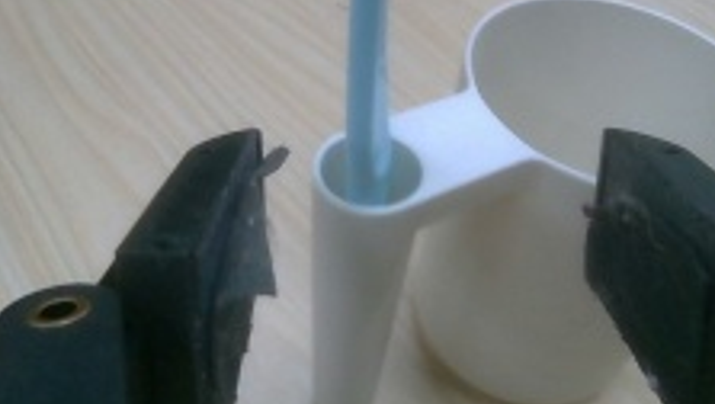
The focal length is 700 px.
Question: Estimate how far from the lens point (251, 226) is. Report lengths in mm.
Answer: ~93 mm

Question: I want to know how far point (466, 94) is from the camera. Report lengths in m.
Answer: ~0.144 m

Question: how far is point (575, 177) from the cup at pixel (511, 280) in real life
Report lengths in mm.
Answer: ~41 mm

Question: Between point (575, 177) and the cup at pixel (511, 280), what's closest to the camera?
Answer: point (575, 177)

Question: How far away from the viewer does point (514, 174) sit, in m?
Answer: ~0.138 m

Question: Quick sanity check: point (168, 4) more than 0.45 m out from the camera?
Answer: no

